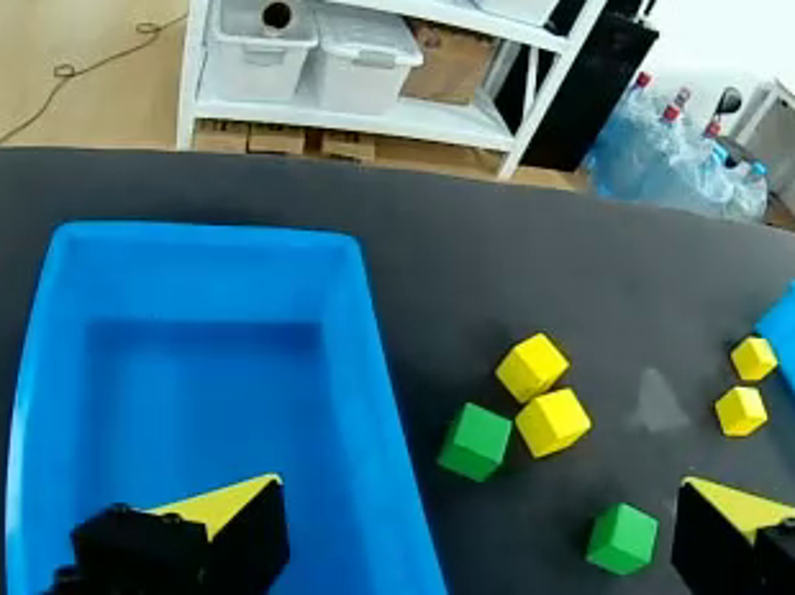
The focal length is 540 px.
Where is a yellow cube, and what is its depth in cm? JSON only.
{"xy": [552, 419], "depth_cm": 31.8}
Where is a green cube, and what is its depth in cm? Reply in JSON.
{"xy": [621, 534], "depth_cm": 27.9}
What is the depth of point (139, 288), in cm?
25.9
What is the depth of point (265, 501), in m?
0.095
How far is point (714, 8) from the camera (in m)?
2.157
